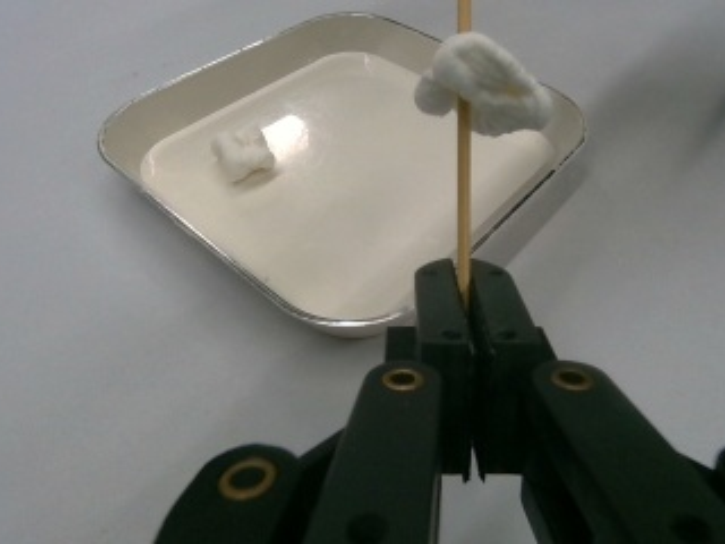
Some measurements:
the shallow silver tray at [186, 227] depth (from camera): 16.1 cm
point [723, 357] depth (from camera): 14.3 cm
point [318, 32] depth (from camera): 24.9 cm
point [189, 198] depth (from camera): 19.3 cm
